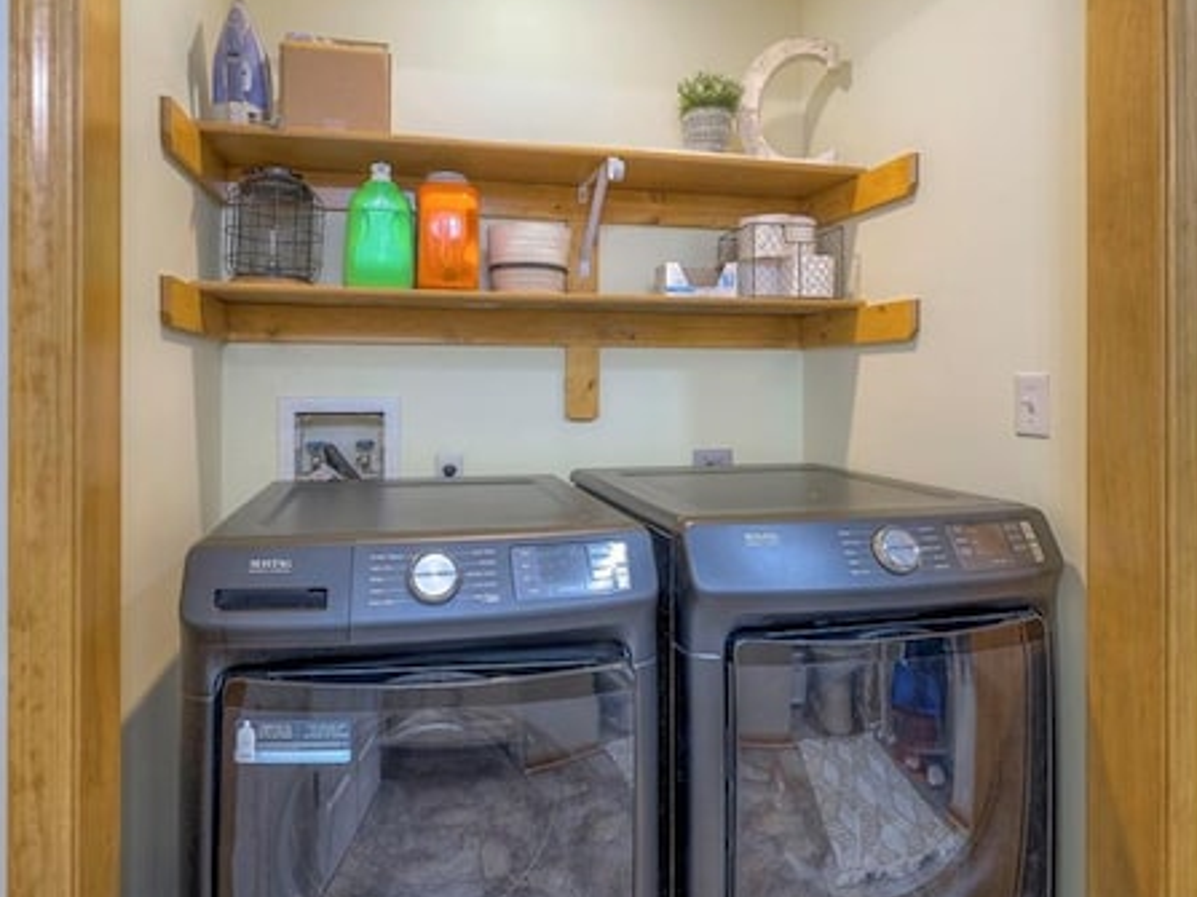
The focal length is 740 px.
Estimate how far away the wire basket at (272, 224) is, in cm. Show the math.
Edges: (272, 167), (272, 280)
True size: about 24.8 cm
Apparent size = 280 - 167 = 113 px
Depth = focal length * true size / apparent size = 740 * 24.8 / 113 = 162.4 cm
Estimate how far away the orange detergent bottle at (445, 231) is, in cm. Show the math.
Edges: (448, 171), (448, 291)
True size: about 26.1 cm
Apparent size = 291 - 171 = 120 px
Depth = focal length * true size / apparent size = 740 * 26.1 / 120 = 160.9 cm
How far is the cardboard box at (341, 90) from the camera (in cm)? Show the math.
Edges: (278, 84), (392, 84)
True size: about 23.6 cm
Apparent size = 392 - 278 = 114 px
Depth = focal length * true size / apparent size = 740 * 23.6 / 114 = 153.2 cm
